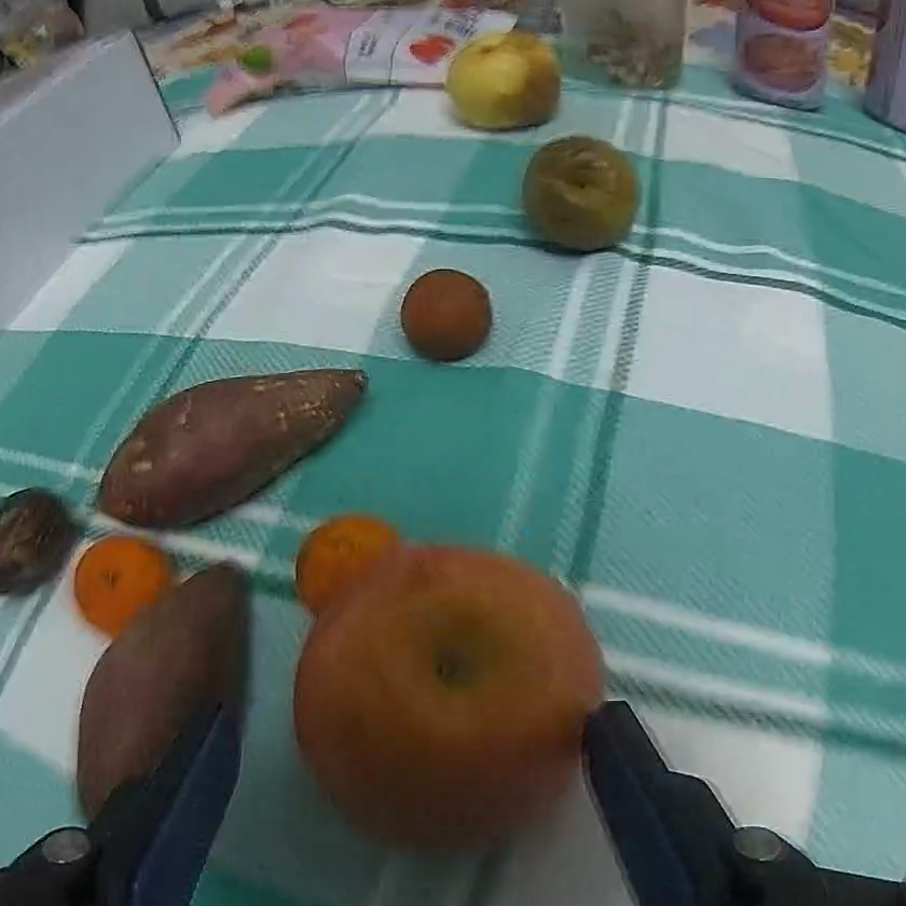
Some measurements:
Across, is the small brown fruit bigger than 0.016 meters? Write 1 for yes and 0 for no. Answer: 1
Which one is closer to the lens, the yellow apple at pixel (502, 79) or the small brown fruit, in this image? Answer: the small brown fruit
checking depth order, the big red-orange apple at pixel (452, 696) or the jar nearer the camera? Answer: the big red-orange apple
